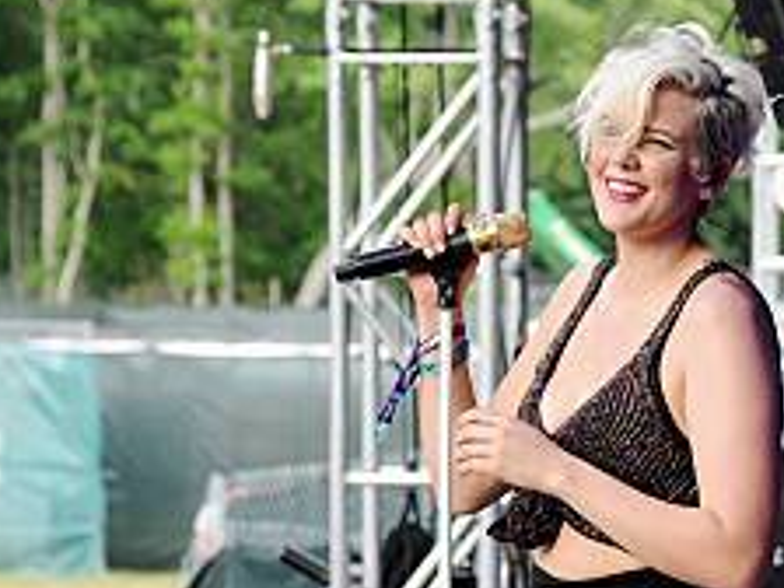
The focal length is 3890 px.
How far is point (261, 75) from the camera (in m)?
13.766
